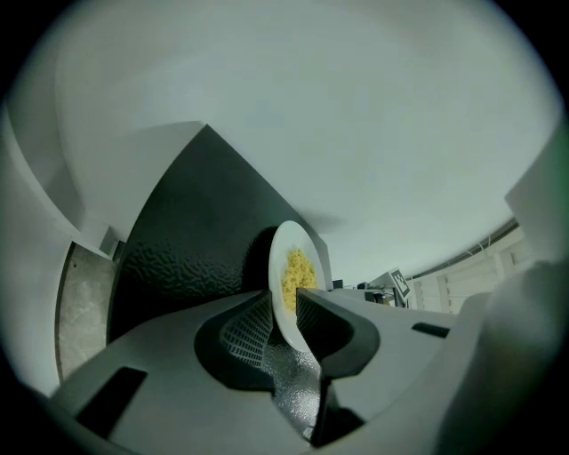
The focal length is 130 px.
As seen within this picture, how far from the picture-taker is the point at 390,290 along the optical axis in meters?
0.16

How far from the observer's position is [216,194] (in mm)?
114

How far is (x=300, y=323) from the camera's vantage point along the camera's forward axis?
8.7cm

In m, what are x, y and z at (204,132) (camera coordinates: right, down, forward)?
(-0.093, -0.109, 0.127)

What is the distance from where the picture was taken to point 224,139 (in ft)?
0.47

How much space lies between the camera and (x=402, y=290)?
156 millimetres

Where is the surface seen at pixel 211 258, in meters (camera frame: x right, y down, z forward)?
(-0.050, 0.023, 0.085)

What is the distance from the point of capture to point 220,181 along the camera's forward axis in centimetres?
12.0

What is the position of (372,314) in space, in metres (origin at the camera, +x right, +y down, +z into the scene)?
(0.042, 0.042, 0.050)

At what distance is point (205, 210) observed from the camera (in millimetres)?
106

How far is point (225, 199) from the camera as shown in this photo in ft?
0.39

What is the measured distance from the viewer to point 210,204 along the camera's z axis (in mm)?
107
